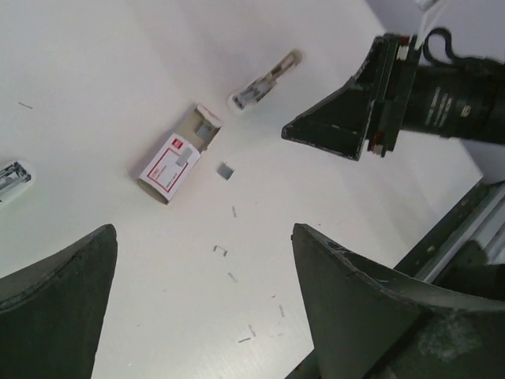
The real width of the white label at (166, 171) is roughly 3.6cm.
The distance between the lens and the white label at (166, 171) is 33.5cm.
